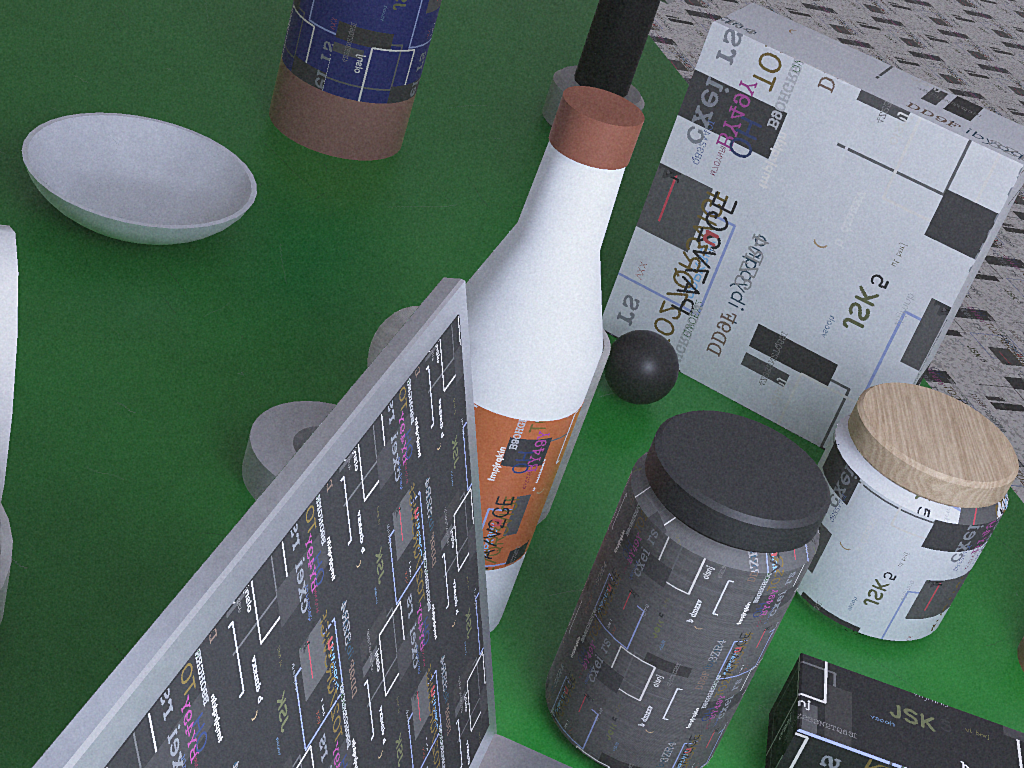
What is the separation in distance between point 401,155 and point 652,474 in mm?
501

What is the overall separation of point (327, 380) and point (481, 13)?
0.58 meters

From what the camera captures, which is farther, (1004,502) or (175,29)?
(175,29)

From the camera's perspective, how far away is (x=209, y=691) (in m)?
0.36

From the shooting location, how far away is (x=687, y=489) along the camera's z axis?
0.55 m

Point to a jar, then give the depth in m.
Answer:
[686,591], 0.560 m

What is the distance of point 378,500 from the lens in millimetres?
456

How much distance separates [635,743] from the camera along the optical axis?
598 millimetres

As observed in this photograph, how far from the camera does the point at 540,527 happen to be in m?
0.73

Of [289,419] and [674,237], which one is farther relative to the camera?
[674,237]

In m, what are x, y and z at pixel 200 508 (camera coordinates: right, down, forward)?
(-0.133, 0.053, 0.674)

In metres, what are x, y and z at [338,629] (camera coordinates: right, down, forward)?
(-0.048, 0.068, 0.435)

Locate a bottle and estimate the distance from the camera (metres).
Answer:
(542, 324), 0.572 metres

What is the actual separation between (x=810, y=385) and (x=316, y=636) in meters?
0.49

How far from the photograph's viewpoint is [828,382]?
0.85 metres

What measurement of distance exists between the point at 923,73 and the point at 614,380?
379.4 cm

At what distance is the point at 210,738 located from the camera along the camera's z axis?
36.5cm

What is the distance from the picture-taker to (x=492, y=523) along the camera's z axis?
61.6cm

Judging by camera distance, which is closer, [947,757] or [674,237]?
[947,757]
